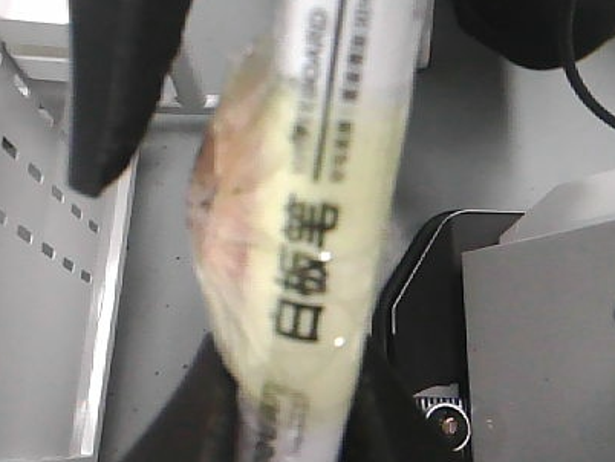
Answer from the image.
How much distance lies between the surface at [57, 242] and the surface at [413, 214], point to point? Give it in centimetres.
Approximately 64.5 centimetres.

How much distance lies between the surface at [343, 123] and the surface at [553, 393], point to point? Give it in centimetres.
Approximately 63.9 centimetres.

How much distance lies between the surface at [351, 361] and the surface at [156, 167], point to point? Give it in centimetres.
Approximately 104.0 centimetres.

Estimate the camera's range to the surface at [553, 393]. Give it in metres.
That's 0.669 metres.

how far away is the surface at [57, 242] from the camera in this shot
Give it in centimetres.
Depth: 52.5 centimetres.

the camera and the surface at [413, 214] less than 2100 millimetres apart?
Yes

